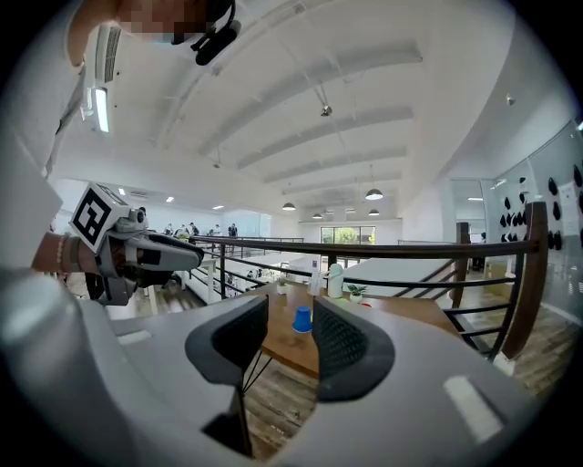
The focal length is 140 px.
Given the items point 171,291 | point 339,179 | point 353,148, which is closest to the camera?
point 171,291

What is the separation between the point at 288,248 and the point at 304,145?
3.415 meters

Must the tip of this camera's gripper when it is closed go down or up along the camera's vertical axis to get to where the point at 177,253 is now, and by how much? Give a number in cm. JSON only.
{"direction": "up", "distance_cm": 2.5}

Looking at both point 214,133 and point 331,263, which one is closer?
point 331,263

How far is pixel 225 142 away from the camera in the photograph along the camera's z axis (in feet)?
10.400

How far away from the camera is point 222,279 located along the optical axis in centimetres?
168.3

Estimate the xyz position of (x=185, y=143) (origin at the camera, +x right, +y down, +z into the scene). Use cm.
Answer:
(-278.4, -231.8, 280.7)

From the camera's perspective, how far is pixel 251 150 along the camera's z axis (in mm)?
3601

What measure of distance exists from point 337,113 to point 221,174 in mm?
3744

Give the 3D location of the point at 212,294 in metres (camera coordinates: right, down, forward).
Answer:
(-1.015, 0.842, 1.593)

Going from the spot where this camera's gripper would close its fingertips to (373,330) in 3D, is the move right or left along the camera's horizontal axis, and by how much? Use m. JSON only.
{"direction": "right", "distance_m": 0.051}

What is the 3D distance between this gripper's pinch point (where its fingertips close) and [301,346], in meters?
0.386

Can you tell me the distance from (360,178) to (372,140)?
5.422ft

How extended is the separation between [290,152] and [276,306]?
4.108 meters

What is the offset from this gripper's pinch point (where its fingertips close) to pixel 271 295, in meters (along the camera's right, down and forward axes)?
(-0.095, 0.318, 0.639)

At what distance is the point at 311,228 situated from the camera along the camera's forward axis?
618.4cm

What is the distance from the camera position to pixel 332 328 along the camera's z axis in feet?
0.267

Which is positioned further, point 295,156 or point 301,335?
point 295,156

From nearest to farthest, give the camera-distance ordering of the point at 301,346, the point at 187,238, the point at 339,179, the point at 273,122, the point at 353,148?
the point at 301,346 < the point at 187,238 < the point at 273,122 < the point at 353,148 < the point at 339,179

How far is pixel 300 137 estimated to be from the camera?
312.9 centimetres

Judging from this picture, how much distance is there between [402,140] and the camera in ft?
8.461

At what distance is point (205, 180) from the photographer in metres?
3.756

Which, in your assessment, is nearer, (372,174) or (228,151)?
(228,151)

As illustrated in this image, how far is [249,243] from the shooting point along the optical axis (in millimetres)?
1373

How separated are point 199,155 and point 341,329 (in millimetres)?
4966

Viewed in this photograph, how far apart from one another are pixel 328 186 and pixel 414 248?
4.824 metres

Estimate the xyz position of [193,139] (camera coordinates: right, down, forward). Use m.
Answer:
(-2.450, -2.330, 2.722)
